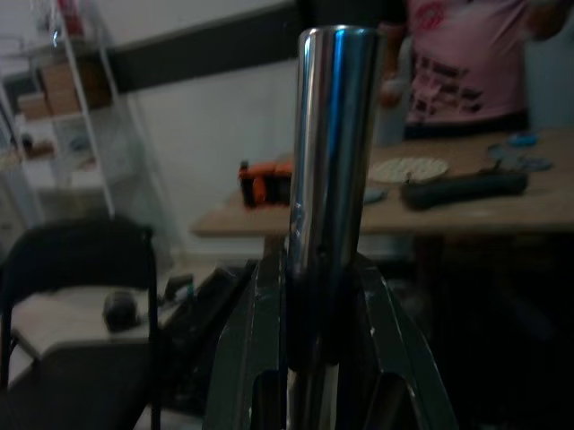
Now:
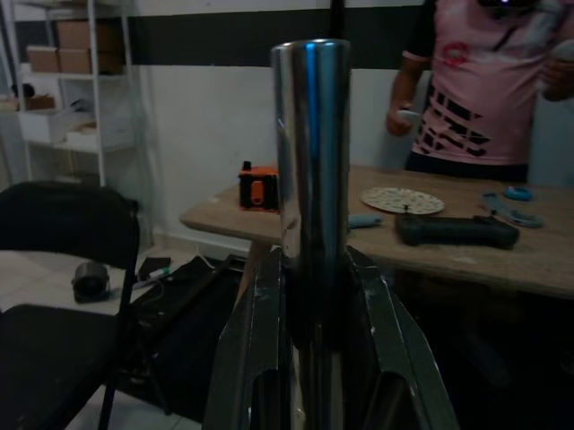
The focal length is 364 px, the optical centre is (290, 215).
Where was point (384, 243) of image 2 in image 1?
[392, 213]
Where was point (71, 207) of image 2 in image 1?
[84, 240]
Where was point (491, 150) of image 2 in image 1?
[486, 103]
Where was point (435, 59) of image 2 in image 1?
[411, 24]
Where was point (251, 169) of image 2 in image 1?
[249, 168]
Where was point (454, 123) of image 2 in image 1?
[443, 84]
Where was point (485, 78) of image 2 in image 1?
[466, 31]
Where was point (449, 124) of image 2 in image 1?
[439, 87]
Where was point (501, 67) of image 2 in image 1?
[480, 17]
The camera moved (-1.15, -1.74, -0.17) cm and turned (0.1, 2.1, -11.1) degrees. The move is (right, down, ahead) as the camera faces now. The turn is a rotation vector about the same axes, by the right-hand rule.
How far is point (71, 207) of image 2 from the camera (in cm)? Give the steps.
Match in image 1: (84, 240)
Lens distortion: small
Corrected for the turn = (84, 240) rotated by (-0.1, -2.1, 11.1) degrees = (65, 199)
Shift in y = 199 - 207 = -8 px, too small to triangulate
Depth by eye ≈ 84.9 cm
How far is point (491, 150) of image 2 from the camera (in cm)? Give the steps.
Match in image 1: (486, 103)
Lens distortion: small
Corrected for the turn = (486, 103) rotated by (-0.1, -2.1, 11.1) degrees = (486, 144)
Shift in y = 144 - 150 = -6 px, too small to triangulate
Depth by eye ≈ 97.8 cm
